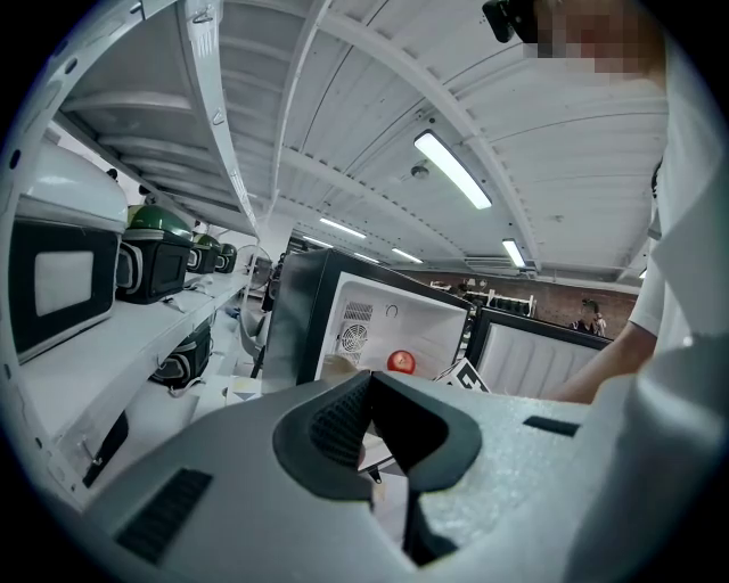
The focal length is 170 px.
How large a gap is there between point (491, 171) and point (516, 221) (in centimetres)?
107.0

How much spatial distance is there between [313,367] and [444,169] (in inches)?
73.63

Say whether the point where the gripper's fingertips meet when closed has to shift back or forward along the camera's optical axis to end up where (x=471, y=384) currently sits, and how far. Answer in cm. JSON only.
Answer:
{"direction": "forward", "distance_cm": 6.8}

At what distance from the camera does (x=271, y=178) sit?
1080 mm

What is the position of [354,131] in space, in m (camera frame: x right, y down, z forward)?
(-0.137, -1.761, 1.538)

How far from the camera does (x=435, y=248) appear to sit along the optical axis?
4.239m

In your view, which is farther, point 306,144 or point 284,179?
point 284,179

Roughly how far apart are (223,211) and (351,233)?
11.883 ft

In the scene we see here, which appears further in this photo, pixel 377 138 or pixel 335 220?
pixel 335 220

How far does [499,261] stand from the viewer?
11.292 ft

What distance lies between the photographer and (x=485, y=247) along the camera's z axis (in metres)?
3.434

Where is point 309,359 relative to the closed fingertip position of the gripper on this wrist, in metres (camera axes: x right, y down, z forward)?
(-0.076, 0.031, 0.079)

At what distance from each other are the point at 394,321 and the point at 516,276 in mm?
4573

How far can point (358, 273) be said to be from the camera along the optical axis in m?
0.212

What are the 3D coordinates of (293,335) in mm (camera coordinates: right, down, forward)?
(-102, 66, 224)

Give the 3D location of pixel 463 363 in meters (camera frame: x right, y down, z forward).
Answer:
(0.126, 0.100, 0.198)

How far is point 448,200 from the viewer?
237.6cm

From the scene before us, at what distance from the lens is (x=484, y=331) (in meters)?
0.368

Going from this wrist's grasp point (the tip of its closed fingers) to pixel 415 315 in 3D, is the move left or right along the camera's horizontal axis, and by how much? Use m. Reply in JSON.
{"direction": "right", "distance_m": 0.144}

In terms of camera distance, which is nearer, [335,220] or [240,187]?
[240,187]

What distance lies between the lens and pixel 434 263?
4.378 m

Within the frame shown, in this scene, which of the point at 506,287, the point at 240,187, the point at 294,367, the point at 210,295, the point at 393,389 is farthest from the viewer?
the point at 506,287

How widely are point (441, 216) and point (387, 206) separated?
1.010 meters

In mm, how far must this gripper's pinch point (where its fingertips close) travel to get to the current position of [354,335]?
363

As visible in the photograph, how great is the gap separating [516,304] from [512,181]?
2.806m

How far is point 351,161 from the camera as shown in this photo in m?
2.089

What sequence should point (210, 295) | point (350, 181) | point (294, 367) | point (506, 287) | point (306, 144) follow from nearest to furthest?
point (294, 367) → point (210, 295) → point (306, 144) → point (350, 181) → point (506, 287)
